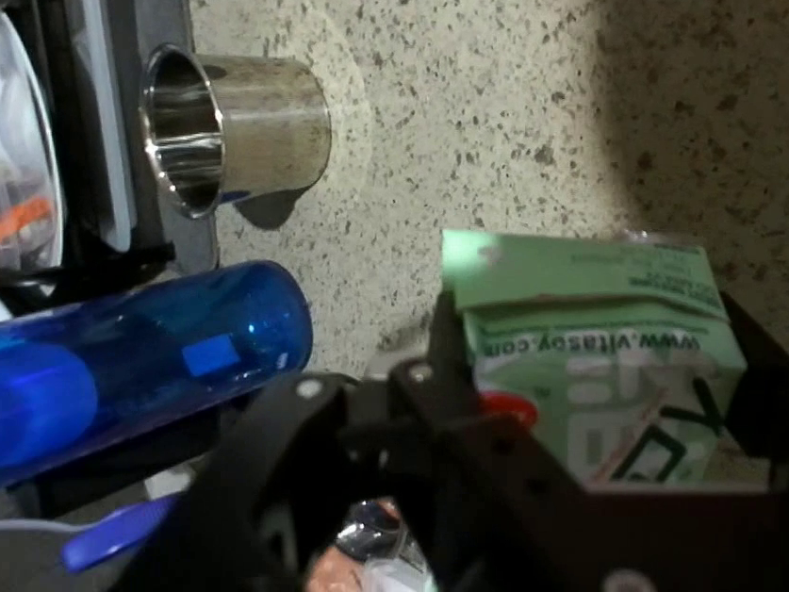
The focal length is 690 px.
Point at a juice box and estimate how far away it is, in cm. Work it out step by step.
Location: (593, 360)
Edge pixels: (466, 354), (745, 371)
Span in the image = sqrt((745 - 466)**2 + (371 - 354)**2) = 280 px
Real span ~ 5.6 cm
Depth = focal length * real span / span in the image = 690 * 5.6 / 280 = 13.8 cm
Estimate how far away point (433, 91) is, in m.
0.354
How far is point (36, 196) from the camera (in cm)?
55.1
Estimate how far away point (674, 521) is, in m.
0.090
